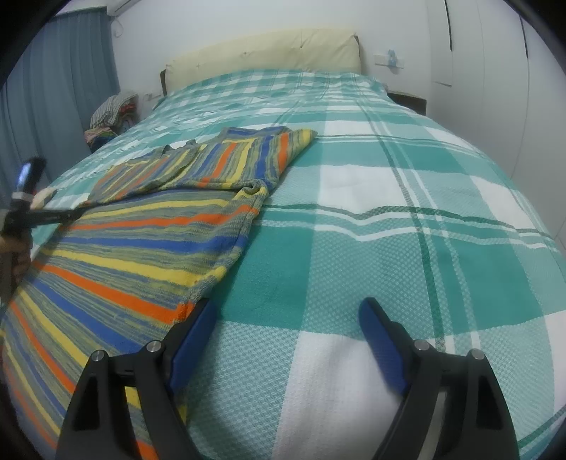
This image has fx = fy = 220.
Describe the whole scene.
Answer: This is a bedroom with a bed covered in a green and white checked sheet, and a loosely spread garment with colourful stripes lies on it. A cream headboard stands against a pale wall, with a blue-grey curtain on the left and white cabinet doors on the right. Dark gripper fingers reach in from the bottom edge, and another dark gripper-like device is partly visible at the left.
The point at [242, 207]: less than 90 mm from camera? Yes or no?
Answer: No
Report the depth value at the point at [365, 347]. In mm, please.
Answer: 86 mm
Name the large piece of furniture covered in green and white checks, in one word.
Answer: Bed
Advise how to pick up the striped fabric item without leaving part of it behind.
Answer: Pinch a thick fold of the fabric and lift slowly, so the loose parts trail up with it.
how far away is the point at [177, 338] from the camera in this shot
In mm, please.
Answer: 73 mm
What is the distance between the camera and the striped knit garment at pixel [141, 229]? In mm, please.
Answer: 169 mm
